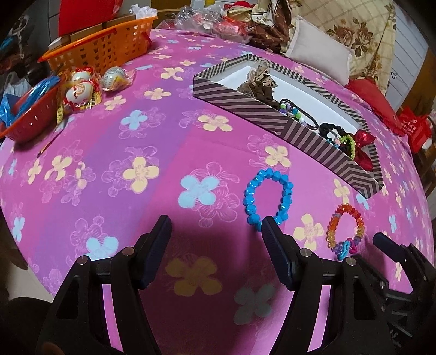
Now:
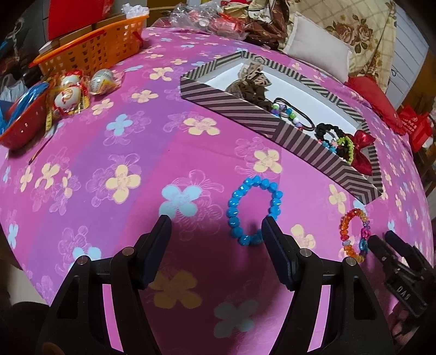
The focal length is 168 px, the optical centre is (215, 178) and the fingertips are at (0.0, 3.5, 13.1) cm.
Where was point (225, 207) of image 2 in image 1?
[241, 196]
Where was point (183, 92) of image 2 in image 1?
[196, 91]
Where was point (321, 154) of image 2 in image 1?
[326, 150]
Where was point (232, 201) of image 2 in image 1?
[248, 190]
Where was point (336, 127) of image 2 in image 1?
[338, 127]
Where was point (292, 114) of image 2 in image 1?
[298, 114]
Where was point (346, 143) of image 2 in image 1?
[348, 141]
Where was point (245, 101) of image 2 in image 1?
[256, 100]
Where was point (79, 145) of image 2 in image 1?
[92, 138]
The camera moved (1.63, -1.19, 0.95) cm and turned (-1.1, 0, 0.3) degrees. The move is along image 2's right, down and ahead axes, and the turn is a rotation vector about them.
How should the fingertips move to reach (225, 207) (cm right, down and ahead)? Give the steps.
Same point in image 1: (241, 196)
Lens distortion: small
Corrected for the turn = (241, 196) rotated by (1.1, 0, -0.3) degrees = (241, 193)
Disparity in x = 241 - 225 = 16 px
Pixels from centre = 241 - 215 = 26 px
Depth = (focal length · move right - pixels from centre · move ahead) / disparity = (168 · 1.63 - 26 · 0.95) / 16 = (273.84 - 24.7) / 16 = 249.14 / 16 = 15.6 cm
Right of the camera = (x - centre x) · depth / focal length = (225 - 215) · 15.6 / 168 = 0.9 cm
Down from the camera = (y - centre y) · depth / focal length = (207 - 178) · 15.6 / 168 = 2.7 cm
From the fingertips = (right, down, depth) - fingertips = (0.9, 2.7, 15.6) - (0.0, 3.5, 13.1) = (0.9, -0.8, 2.5) cm
Between the fingers? no
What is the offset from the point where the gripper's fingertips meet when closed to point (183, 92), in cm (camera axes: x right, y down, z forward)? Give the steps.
Same point in image 1: (196, 91)
Lens distortion: too large to triangulate
Depth ≈ 21.9 cm
Right of the camera ≈ -4.7 cm
Down from the camera ≈ -12.6 cm
From the fingertips = (right, down, depth) - fingertips = (-4.7, -12.6, 21.9) - (0.0, 3.5, 13.1) = (-4.7, -16.1, 8.8) cm
Between the fingers? no
